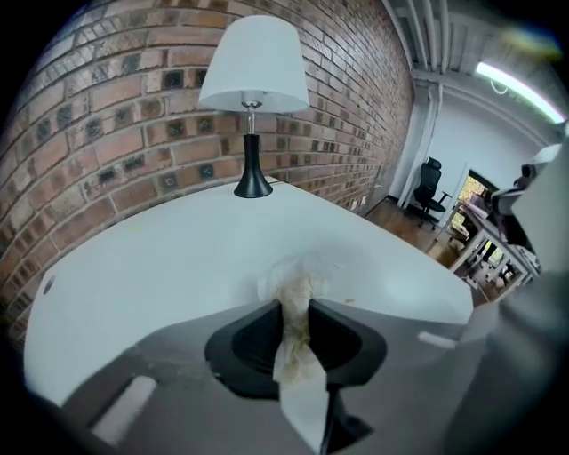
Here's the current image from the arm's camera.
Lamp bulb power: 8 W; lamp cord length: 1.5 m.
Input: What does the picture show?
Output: A black gripper holds a crumpled, whitish tissue-like item over a white table, with a lamp and a brick wall behind it.
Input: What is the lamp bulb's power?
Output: The lamp bulb's power is 8 W.
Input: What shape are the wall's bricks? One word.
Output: Rectangular
Input: which of the point at <252, 157> and the tissue near <299, 283> does the camera see from farther away
Output: the point at <252, 157>
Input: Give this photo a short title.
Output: Gripper holding crumpled tissue
